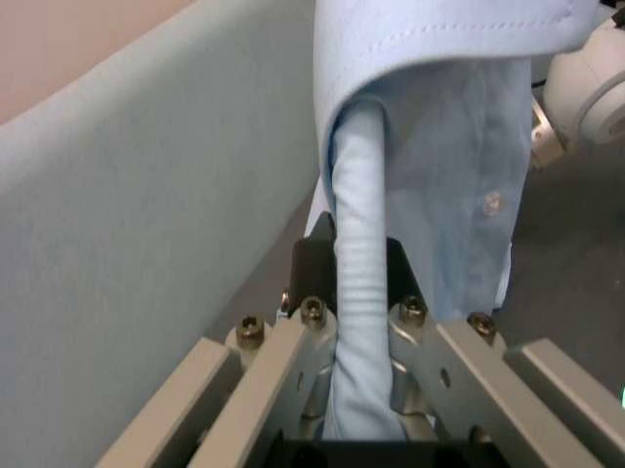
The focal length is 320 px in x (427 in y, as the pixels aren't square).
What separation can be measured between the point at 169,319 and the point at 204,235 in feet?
0.44

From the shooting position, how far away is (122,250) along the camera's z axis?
0.51 metres

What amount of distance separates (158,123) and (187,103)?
0.191ft

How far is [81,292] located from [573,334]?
0.70 meters

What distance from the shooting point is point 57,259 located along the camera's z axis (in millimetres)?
453

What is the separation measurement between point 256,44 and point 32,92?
375mm

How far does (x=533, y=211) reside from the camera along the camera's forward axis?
0.56m

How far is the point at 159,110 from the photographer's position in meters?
0.52

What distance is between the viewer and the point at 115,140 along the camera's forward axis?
48.4cm

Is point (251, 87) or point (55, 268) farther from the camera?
point (251, 87)

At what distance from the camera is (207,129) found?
585 millimetres

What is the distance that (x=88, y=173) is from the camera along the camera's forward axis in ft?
1.53

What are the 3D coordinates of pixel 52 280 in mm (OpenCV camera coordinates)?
(-373, 48, 452)

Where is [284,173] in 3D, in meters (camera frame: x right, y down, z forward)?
(-0.059, -0.110, 0.735)

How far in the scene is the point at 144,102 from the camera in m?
0.50

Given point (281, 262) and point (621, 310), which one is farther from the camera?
point (281, 262)

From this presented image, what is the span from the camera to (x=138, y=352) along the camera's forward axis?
0.55 meters

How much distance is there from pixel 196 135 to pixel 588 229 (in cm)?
67.2

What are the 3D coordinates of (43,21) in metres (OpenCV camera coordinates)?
(-0.404, -0.244, 0.474)

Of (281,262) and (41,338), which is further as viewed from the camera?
(281,262)

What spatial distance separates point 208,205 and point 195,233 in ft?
0.15
